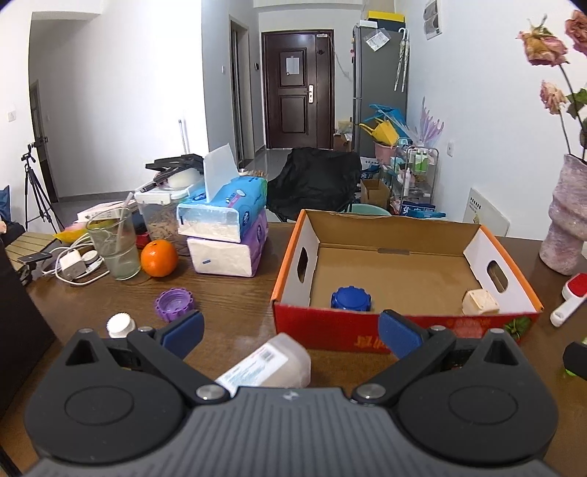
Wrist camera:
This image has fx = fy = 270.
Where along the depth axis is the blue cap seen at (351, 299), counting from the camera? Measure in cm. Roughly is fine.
35 cm.
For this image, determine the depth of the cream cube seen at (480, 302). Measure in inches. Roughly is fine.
12 in.
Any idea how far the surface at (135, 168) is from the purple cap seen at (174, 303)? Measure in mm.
3073 mm.
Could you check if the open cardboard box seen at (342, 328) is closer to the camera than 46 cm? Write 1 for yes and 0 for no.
1
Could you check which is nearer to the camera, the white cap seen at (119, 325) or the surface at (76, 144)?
The white cap seen at (119, 325).
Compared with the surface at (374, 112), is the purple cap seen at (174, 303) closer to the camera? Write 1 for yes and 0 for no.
1
